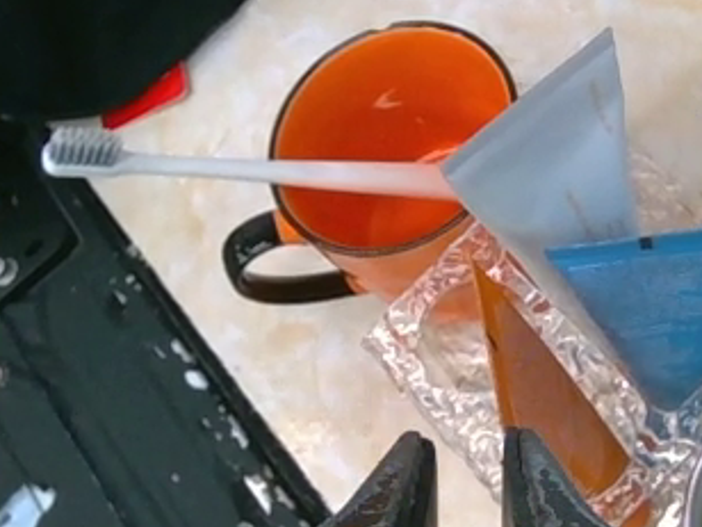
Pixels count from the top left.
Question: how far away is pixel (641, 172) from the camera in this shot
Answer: 15.3 inches

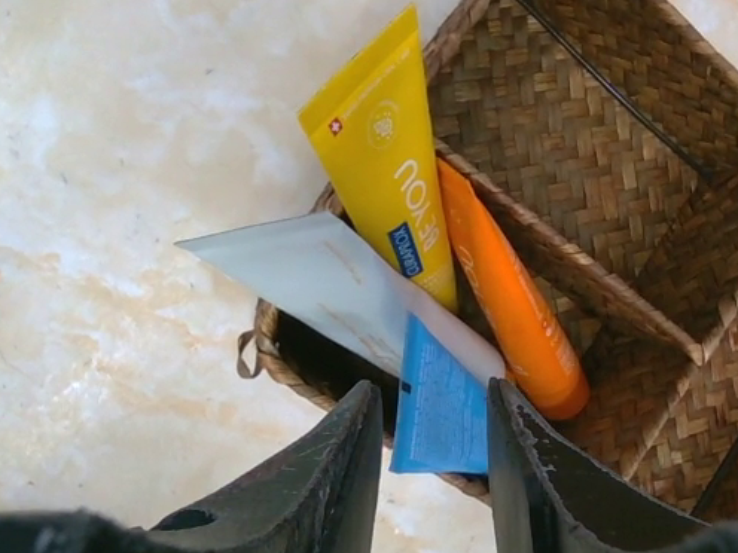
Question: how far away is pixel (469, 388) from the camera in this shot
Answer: 8.4 inches

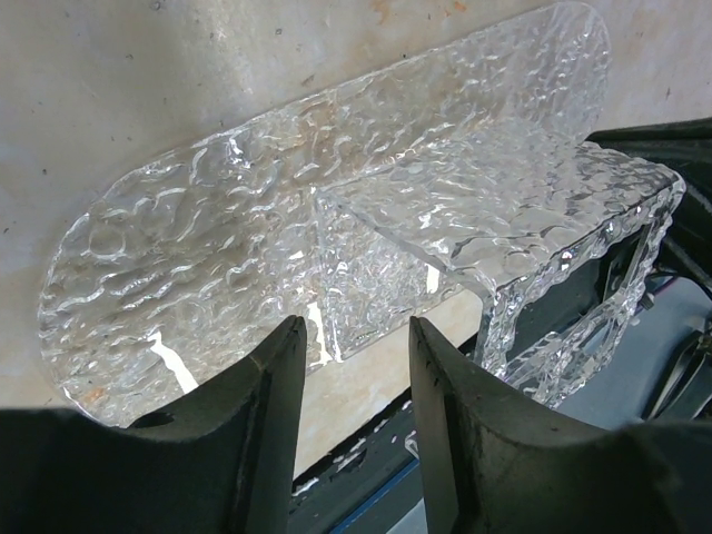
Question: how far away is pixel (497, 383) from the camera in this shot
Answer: 3.6 inches

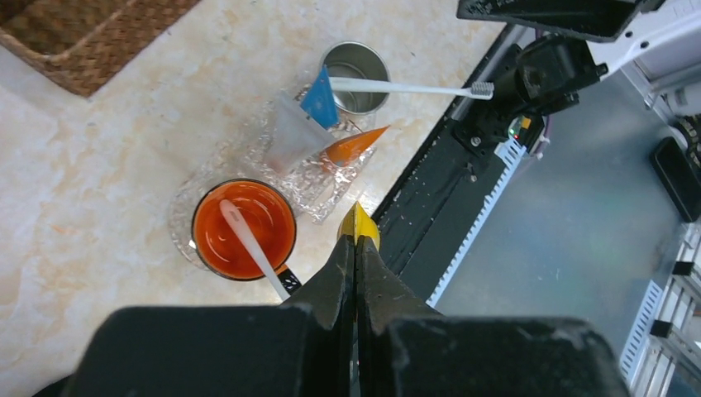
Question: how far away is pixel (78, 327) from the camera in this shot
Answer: 13.0 inches

